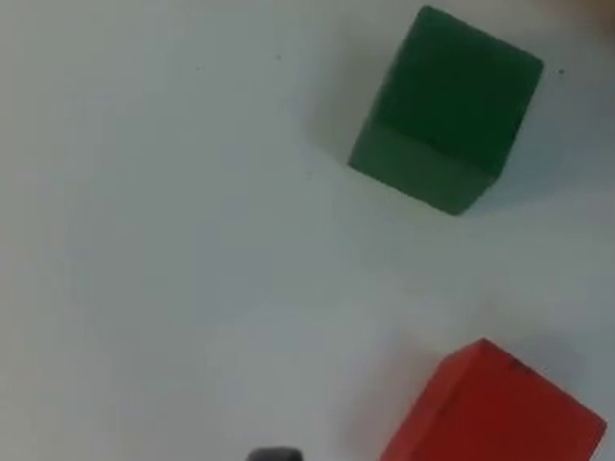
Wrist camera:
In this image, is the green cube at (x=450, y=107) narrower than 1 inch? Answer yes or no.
No.

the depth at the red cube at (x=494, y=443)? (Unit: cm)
31.4 centimetres.

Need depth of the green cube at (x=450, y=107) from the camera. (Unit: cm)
34.3 centimetres.

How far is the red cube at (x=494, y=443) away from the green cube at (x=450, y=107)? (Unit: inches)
4.5 inches.

